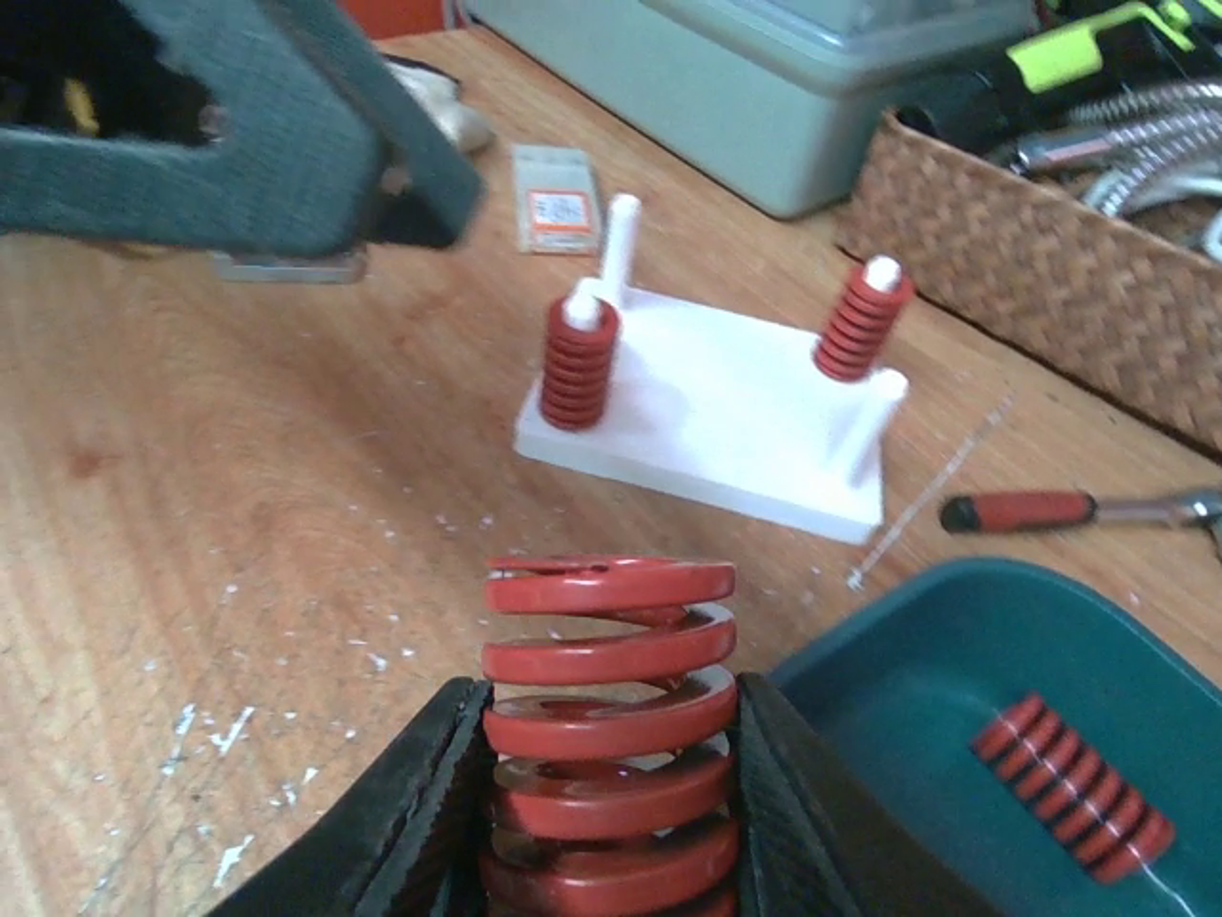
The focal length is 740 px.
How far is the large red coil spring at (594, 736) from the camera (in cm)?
8.4
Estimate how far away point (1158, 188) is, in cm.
38.7
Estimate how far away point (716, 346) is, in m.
0.370
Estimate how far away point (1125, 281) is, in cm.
36.3
